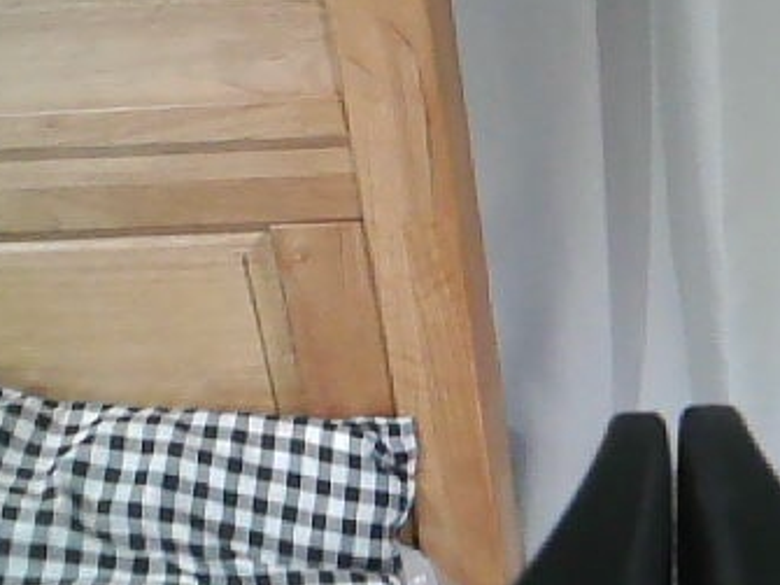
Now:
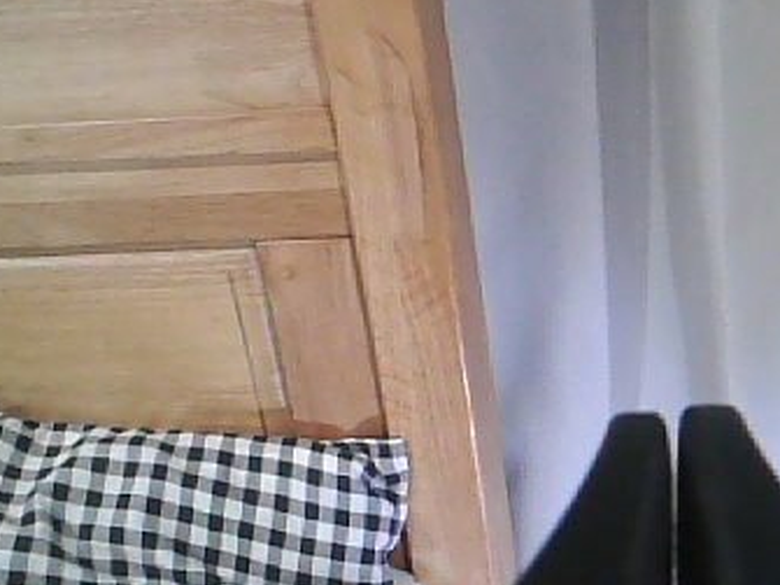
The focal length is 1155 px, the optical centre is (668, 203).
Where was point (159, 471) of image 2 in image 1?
[175, 449]
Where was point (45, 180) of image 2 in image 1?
[65, 166]
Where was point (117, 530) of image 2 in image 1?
[135, 505]
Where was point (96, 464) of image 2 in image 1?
[114, 442]
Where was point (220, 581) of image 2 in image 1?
[234, 555]
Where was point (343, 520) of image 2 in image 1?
[353, 497]
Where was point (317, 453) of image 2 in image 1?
[328, 431]
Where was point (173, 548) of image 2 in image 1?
[189, 523]
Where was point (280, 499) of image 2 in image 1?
[292, 476]
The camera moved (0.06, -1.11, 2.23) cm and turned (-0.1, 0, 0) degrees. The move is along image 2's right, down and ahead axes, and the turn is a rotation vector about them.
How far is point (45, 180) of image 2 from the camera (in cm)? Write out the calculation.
Same point in image 1: (65, 166)
Lens distortion: small
With the camera's turn undone = (65, 166) rotated by (0.1, 0, 0) degrees = (65, 164)
Parallax in x = 65 − 45 = 20 px
Pixels from centre = 65 − 668 = -603 px
Depth = (focal length × move right − pixels from centre × move ahead) / parallax = (1155 × 0.06 − (-603) × 2.23) / 20 = (69.3 − (-1344.69)) / 20 = 1413.99 / 20 = 70.7 cm
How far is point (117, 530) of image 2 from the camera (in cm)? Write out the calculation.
Same point in image 1: (135, 505)
Lens distortion: small
With the camera's turn undone = (135, 505) rotated by (0.1, 0, 0) degrees = (135, 503)
Parallax in y = 503 − 530 = -27 px
Pixels from centre = 503 − 203 = 300 px
Depth = (focal length × move down − pixels from centre × move ahead) / parallax = (1155 × (-1.11) − 300 × 2.23) / (-27) = (-1282.05 − 669) / (-27) = -1951.05 / (-27) = 72.3 cm
